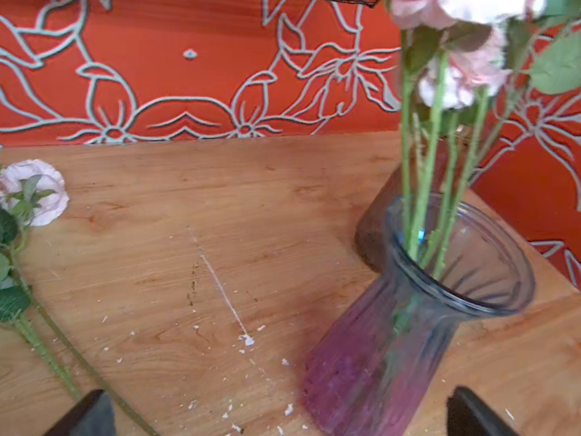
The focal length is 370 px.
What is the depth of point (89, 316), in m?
0.383
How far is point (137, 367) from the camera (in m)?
0.358
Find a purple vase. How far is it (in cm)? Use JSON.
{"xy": [377, 355], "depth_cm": 28.4}
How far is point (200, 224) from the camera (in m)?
0.514
